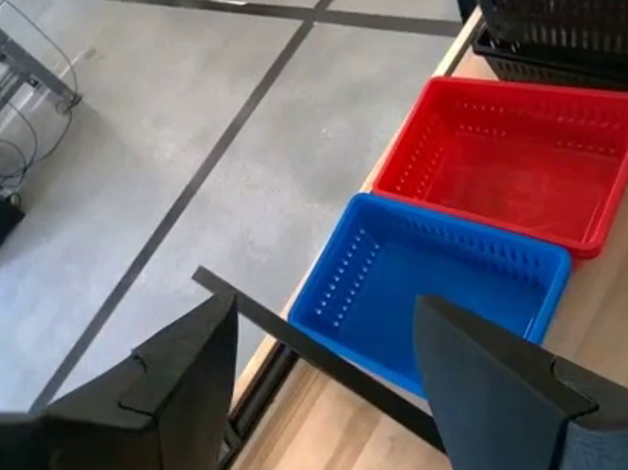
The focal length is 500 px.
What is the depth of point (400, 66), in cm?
192.6
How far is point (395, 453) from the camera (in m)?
0.396
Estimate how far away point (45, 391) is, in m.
1.976
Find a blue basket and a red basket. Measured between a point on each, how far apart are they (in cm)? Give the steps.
Blue basket: at (406, 251), depth ≈ 39.9 cm
Red basket: at (512, 156), depth ≈ 40.2 cm
Gap across the image ≈ 11.7 cm
Depth gap = 40.2 − 39.9 = 0.3 cm
Distance = √(gap across the image² + depth gap²) = √(11.7² + 0.3²) = 11.7 cm
